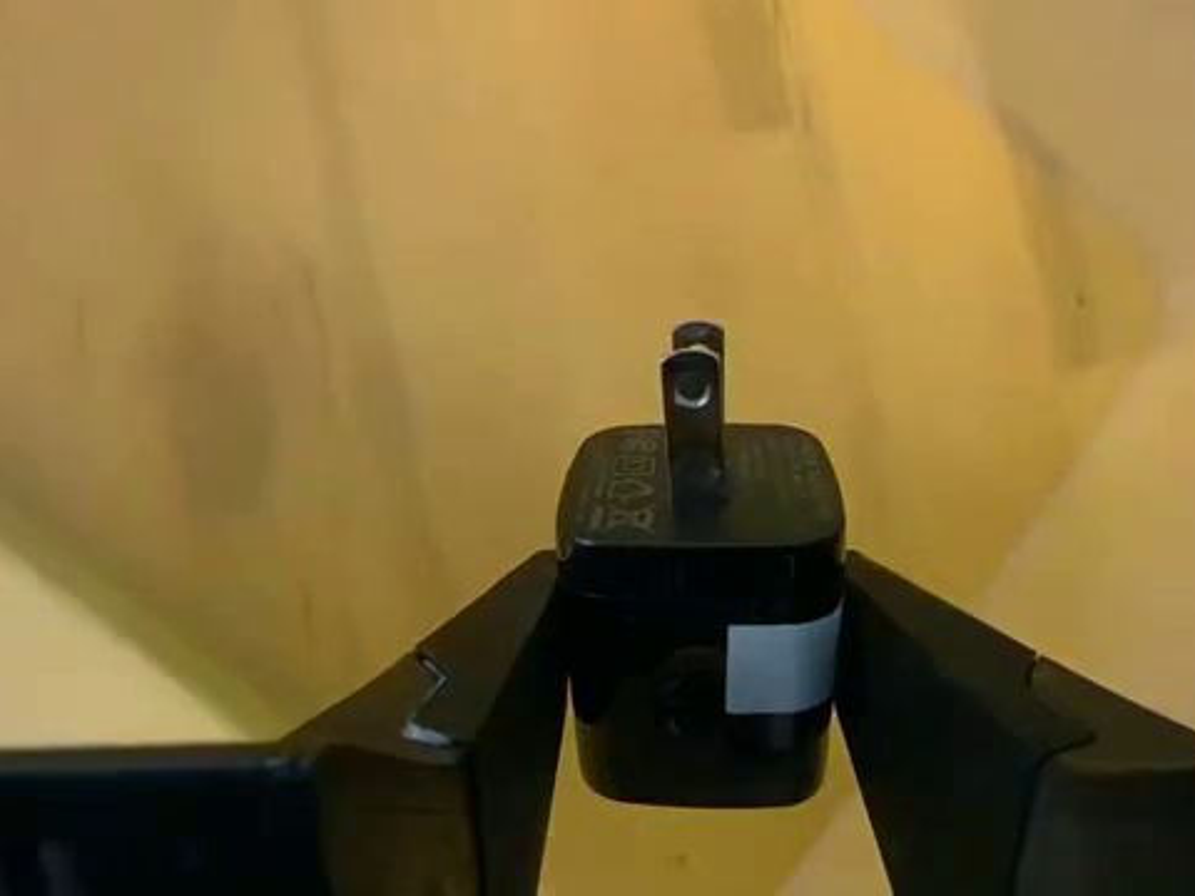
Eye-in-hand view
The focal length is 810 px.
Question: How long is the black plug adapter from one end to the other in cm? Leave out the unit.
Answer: 5.9

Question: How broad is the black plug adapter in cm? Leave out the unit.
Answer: 3.1

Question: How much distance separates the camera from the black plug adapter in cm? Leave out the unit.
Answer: 9.3

